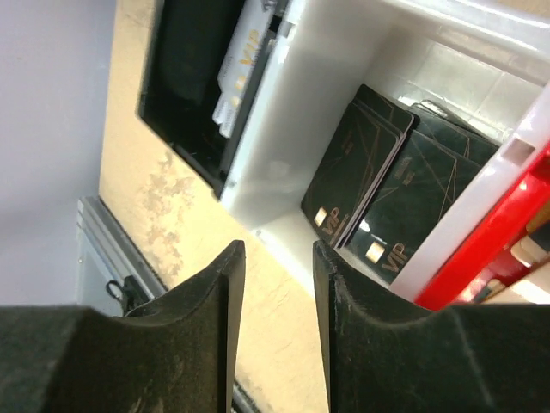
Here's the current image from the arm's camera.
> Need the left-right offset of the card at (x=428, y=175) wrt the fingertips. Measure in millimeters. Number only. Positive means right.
+82
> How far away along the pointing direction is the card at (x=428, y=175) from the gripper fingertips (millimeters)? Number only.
48
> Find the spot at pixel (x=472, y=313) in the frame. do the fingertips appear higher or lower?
higher
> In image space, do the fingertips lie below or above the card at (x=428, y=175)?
below
